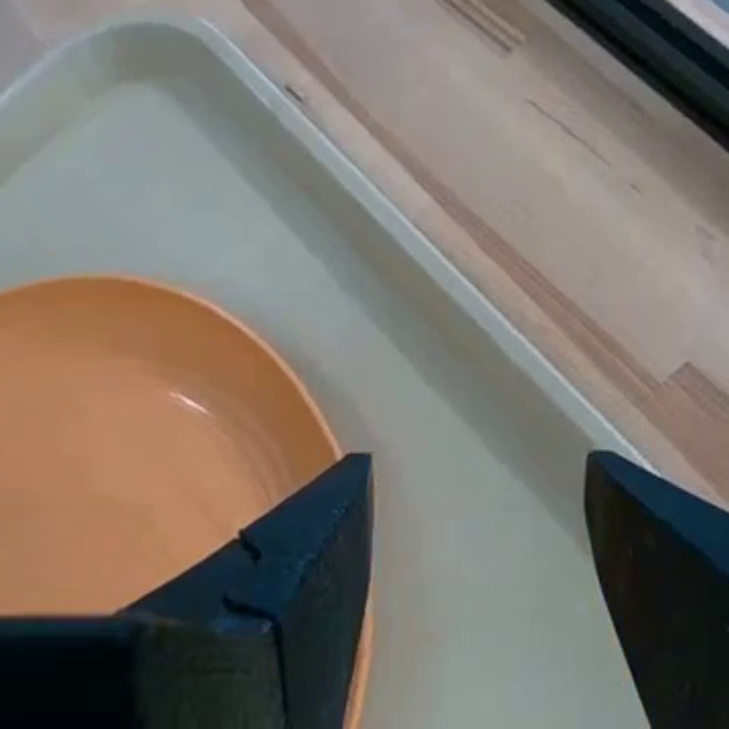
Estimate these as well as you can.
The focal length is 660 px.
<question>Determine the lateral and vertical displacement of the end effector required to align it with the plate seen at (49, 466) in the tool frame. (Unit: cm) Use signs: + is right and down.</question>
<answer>-16.7, 7.8</answer>
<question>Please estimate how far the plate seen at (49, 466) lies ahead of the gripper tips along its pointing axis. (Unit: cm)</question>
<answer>14.4</answer>
